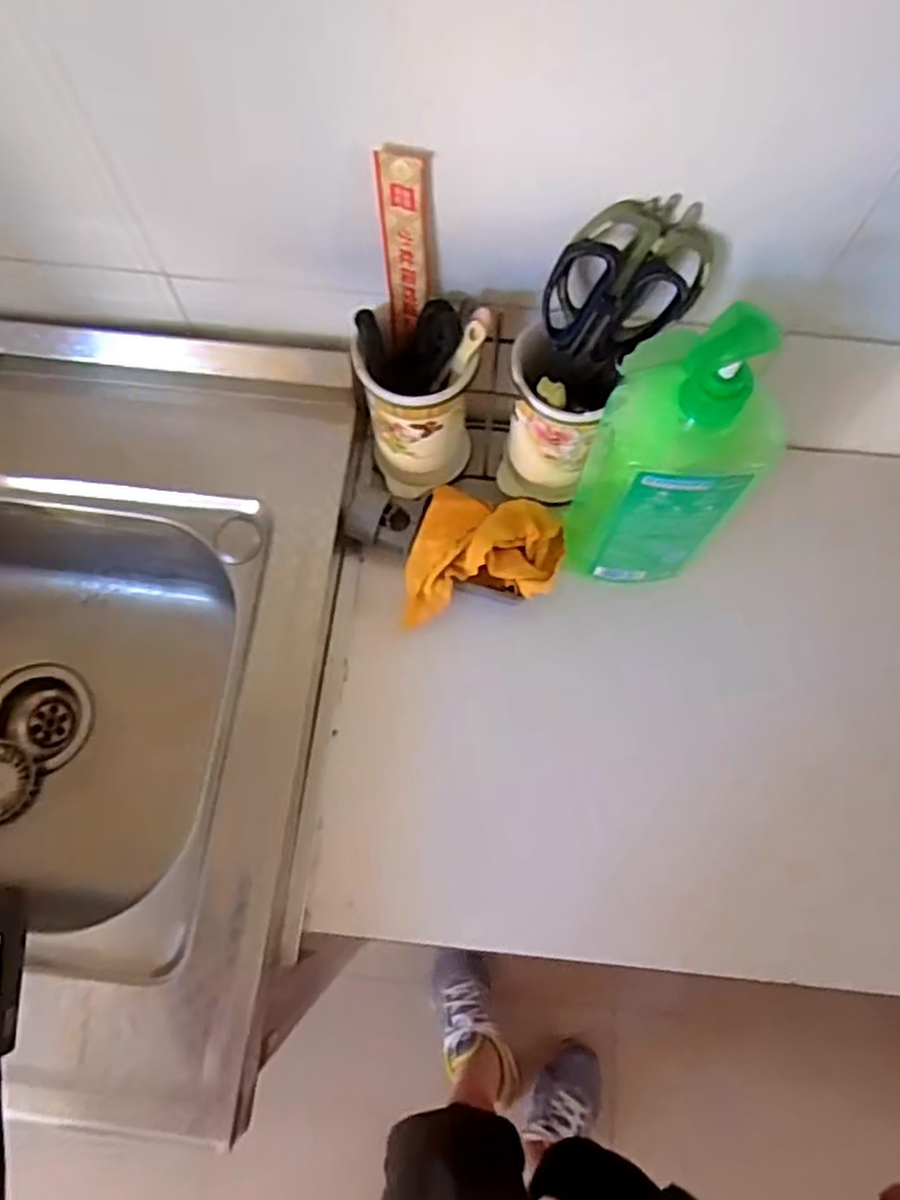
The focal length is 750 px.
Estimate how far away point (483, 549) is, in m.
0.587
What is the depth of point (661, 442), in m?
0.449
